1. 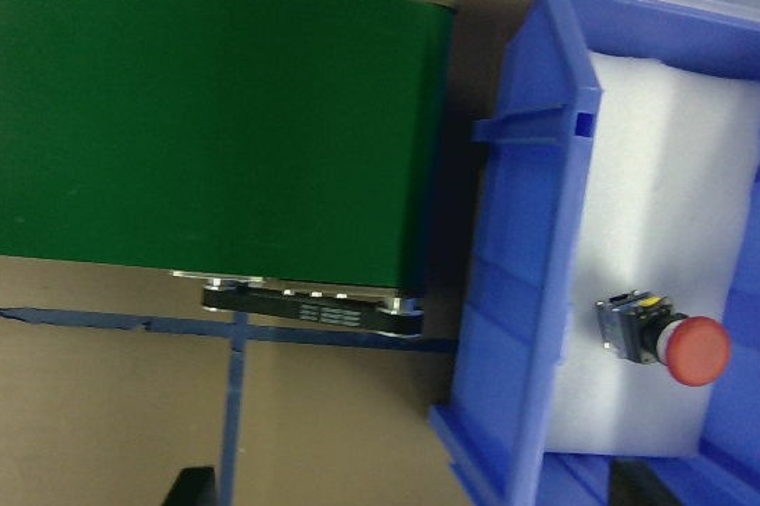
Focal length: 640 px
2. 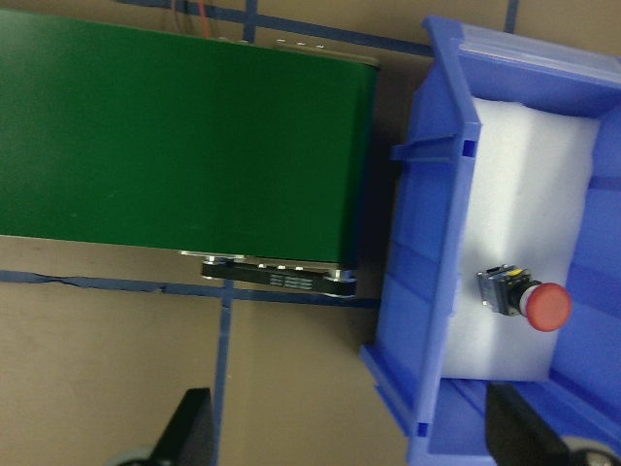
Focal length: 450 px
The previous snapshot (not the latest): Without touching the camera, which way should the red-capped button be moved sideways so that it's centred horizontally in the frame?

left

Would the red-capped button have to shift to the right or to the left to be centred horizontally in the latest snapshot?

left

